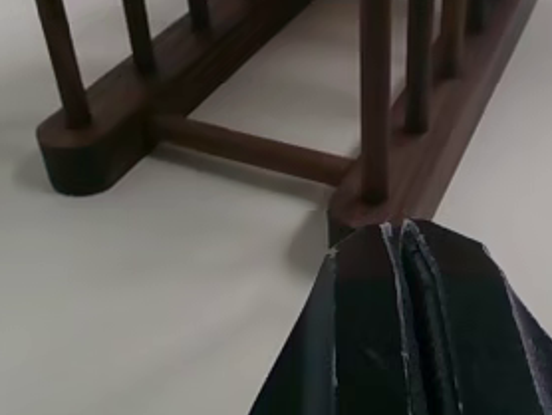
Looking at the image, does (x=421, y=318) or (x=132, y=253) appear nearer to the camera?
(x=421, y=318)

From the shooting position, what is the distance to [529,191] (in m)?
0.246

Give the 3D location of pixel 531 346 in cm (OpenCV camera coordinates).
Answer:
(2.3, 1.3, 7.0)

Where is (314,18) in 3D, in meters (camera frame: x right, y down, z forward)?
(0.018, -0.086, 0.354)

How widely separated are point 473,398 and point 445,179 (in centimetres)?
18.9

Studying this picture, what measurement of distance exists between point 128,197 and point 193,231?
0.094 feet

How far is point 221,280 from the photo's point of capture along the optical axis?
223mm

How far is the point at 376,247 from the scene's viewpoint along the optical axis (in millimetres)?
87

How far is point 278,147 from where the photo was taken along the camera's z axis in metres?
0.253

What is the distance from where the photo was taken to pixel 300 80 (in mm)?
312

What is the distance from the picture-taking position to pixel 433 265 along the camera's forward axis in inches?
3.15

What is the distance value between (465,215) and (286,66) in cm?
11.6

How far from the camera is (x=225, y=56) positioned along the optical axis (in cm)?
31.4

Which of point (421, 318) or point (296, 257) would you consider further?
point (296, 257)

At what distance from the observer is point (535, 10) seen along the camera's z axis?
1.127 feet

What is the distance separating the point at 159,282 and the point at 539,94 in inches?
6.34

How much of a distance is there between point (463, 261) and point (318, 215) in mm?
162

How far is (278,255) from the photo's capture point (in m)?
0.230

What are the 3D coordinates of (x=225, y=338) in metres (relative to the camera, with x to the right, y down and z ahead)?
(-0.013, 0.034, 0.206)

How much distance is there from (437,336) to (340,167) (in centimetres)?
17.2
